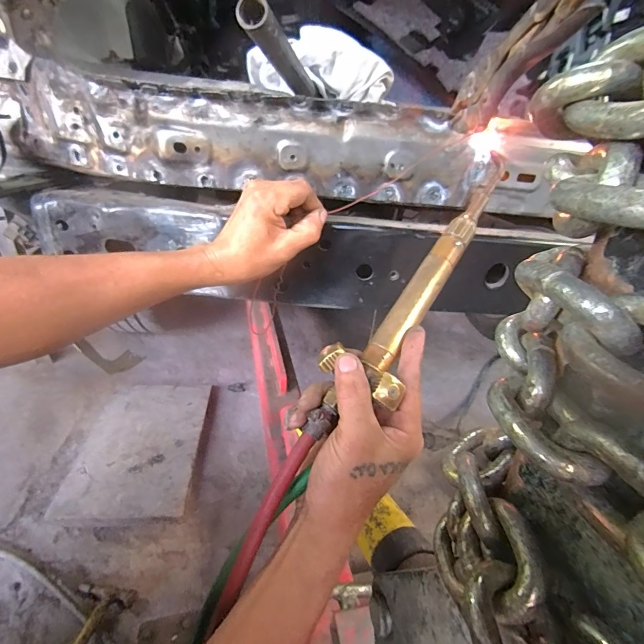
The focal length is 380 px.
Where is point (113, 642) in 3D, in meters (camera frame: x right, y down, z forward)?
(-0.363, 0.557, 0.653)

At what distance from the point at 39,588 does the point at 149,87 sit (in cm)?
88.2

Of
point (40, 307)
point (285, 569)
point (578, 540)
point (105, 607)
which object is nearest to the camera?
point (578, 540)

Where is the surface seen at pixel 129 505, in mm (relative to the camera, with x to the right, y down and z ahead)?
(-423, 403, 823)

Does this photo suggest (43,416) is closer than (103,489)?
No

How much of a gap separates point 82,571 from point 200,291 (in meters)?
0.663

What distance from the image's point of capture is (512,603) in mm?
129

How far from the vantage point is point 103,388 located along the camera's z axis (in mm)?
1143

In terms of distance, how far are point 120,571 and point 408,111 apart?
93.4cm

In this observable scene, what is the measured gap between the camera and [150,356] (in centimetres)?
135.8

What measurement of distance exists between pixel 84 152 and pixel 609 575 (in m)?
0.588

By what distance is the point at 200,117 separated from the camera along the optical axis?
41.3 cm

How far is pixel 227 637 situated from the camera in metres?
0.229

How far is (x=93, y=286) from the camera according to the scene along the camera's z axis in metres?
0.319

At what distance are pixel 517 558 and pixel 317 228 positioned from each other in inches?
11.94

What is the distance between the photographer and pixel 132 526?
2.692ft

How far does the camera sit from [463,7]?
1.474 meters

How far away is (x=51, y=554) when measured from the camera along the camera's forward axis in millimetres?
753

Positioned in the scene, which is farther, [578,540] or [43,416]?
[43,416]

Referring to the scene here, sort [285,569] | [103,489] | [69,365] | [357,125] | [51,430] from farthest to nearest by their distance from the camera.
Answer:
[69,365] → [51,430] → [103,489] → [357,125] → [285,569]

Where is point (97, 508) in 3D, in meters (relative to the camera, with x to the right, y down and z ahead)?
(-0.486, 0.403, 0.813)

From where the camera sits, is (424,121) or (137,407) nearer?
(424,121)

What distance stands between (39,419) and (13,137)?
2.716 feet
